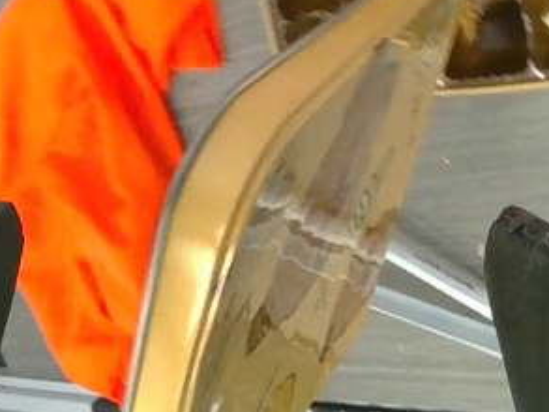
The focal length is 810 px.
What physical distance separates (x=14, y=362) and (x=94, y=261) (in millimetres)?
278

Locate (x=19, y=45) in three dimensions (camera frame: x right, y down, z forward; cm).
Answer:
(-19.1, -12.0, 59.5)

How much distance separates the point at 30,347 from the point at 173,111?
1.082 feet

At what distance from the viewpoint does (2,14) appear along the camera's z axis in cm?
58.8

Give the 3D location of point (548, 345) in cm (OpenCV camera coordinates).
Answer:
(3.9, 2.0, 11.9)

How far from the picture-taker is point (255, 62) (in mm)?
514

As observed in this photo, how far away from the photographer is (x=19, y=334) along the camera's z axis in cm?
77.8

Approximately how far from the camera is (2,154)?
645 millimetres

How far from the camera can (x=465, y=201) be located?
478 mm

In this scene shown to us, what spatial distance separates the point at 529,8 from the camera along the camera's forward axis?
0.38 metres

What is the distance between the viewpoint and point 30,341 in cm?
77.1

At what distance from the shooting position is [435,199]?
0.49 meters

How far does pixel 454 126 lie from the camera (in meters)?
0.46

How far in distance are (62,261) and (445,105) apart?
0.34 metres

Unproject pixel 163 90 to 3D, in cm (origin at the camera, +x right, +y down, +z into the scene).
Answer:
(-7.5, -7.9, 55.0)
